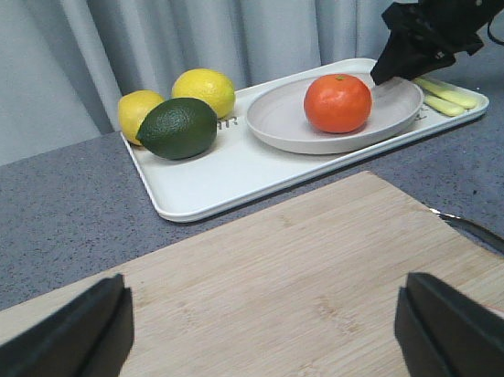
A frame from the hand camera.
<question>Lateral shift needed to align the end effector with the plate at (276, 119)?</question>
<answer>2.4 cm to the right.</answer>
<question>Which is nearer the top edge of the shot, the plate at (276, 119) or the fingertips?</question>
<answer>The plate at (276, 119).</answer>
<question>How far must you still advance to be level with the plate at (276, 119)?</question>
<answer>44.8 cm.</answer>
